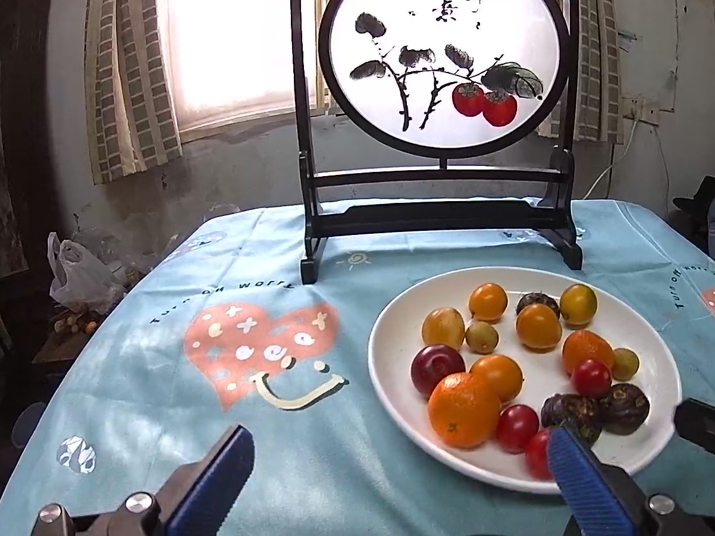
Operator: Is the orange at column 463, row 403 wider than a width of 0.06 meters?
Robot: No
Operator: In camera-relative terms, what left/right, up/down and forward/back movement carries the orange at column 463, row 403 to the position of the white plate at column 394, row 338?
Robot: 0.043 meters to the left / 0.034 meters up / 0.094 meters forward
